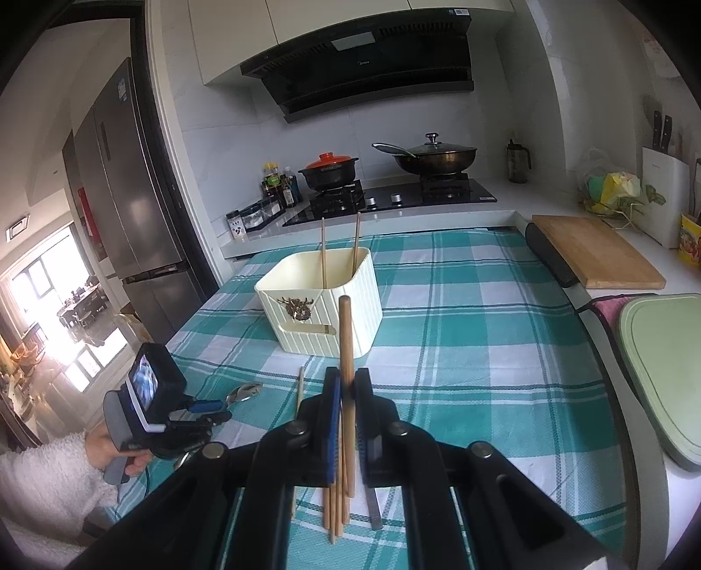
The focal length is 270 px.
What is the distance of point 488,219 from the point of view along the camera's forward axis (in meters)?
0.665

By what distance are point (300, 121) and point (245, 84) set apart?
1.225ft

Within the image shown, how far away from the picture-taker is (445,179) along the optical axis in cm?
84.6

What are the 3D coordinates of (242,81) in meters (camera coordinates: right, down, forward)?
(-0.502, -1.071, 0.903)

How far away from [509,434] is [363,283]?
0.909 feet

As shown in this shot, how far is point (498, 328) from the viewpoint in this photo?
0.371 metres

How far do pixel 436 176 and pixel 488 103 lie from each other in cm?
57.0

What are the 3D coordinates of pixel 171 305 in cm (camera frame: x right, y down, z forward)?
(-91.6, 1.6, 121.2)

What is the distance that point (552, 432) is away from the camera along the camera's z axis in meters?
0.210

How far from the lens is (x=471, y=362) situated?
337 mm

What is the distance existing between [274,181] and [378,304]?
1.061m

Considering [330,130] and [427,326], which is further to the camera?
[330,130]

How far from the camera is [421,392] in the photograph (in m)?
0.322

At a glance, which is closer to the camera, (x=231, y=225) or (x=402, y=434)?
(x=402, y=434)

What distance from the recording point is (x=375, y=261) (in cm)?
66.5

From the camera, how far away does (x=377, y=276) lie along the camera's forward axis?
599mm

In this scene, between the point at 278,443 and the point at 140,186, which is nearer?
the point at 278,443

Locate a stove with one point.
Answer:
(390,200)
